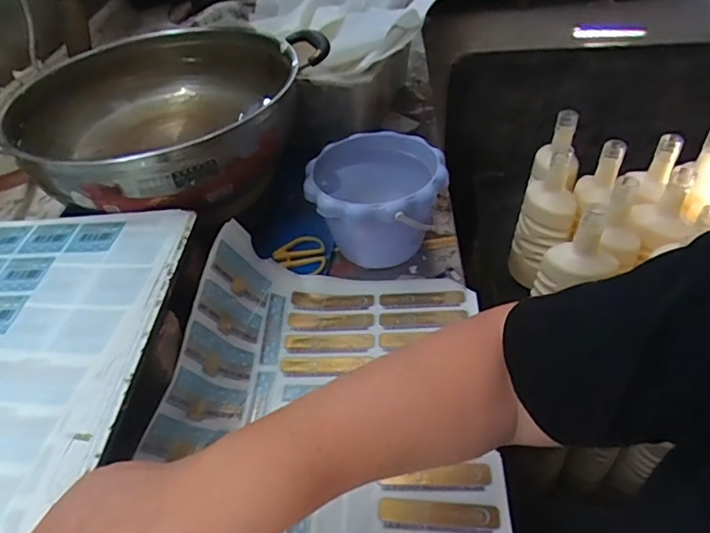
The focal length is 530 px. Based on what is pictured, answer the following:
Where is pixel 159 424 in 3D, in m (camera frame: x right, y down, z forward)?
(-0.171, 0.138, 0.466)

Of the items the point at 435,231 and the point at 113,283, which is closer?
the point at 113,283

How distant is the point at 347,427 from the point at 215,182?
0.328m

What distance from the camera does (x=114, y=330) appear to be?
428mm

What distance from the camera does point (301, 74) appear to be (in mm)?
712

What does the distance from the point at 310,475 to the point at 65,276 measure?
32.6 cm

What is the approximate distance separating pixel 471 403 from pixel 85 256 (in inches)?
14.92

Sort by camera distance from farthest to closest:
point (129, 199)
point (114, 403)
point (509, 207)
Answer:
point (509, 207)
point (129, 199)
point (114, 403)

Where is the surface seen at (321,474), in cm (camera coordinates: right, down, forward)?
(-1.8, 11.3, 29.0)

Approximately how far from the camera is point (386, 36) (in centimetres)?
73.7

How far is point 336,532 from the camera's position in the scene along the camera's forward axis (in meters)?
0.420

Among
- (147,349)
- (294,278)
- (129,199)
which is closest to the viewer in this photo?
(147,349)

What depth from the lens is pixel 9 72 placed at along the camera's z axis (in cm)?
117.7

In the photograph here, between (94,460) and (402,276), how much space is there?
378 mm

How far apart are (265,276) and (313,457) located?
0.323m

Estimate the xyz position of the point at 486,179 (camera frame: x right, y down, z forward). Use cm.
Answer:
(31.1, -20.5, 125.8)

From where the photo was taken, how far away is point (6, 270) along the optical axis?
1.642ft

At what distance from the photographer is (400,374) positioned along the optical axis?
0.330m

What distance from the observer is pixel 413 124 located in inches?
35.37

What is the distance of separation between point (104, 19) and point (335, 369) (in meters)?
1.241

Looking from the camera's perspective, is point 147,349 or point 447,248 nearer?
point 147,349

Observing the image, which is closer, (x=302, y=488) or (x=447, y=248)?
(x=302, y=488)

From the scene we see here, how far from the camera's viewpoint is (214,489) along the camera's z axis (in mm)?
275
